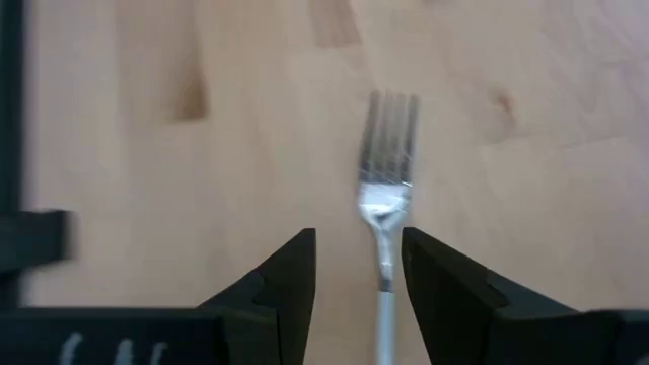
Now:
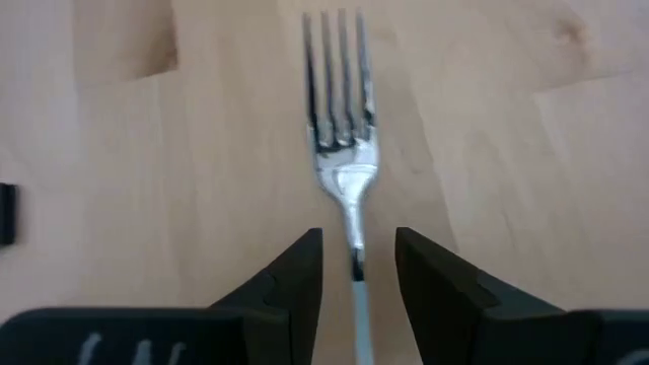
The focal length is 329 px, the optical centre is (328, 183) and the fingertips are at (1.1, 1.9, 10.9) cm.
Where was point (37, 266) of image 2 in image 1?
[90, 276]
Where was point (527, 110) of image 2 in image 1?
[475, 159]
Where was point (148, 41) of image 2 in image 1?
[181, 91]
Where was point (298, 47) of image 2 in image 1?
[310, 104]
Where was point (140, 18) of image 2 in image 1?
[173, 72]
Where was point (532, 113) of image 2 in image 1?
[478, 161]
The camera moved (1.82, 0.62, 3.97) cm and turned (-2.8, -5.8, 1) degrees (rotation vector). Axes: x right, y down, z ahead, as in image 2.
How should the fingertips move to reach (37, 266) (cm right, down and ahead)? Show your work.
In image 1: (90, 276)
Lens distortion: small
With the camera's turn undone = (90, 276) rotated by (2.8, 5.8, -1) degrees = (141, 257)
Parallax in x = 141 - 37 = 104 px
Pixels from centre = 141 - 328 = -187 px
Depth = (focal length × move right - pixels from centre × move ahead) / parallax = (329 × 1.82 - (-187) × 3.97) / 104 = (598.78 - (-742.39)) / 104 = 1341.17 / 104 = 12.9 cm
Right of the camera ≈ -11.6 cm
Down from the camera ≈ 3.3 cm
From the fingertips = (right, down, depth) - fingertips = (-11.6, 3.3, 12.9) - (1.1, 1.9, 10.9) = (-12.7, 1.4, 2.0) cm
Is that point where the fingertips would close? no
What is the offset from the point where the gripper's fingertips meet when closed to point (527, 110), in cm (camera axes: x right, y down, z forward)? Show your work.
In image 1: (475, 159)
Lens distortion: small, but the shift is too small to rely on once the turn is undone
Depth by eye ≈ 13.2 cm
Right of the camera = (x - centre x) × depth / focal length = (527 - 328) × 13.2 / 329 = 8.0 cm
Down from the camera = (y - centre y) × depth / focal length = (110 - 183) × 13.2 / 329 = -2.9 cm
From the fingertips = (right, down, depth) - fingertips = (8.0, -2.9, 13.2) - (1.1, 1.9, 10.9) = (6.9, -4.8, 2.3) cm
Is that point where the fingertips would close? no
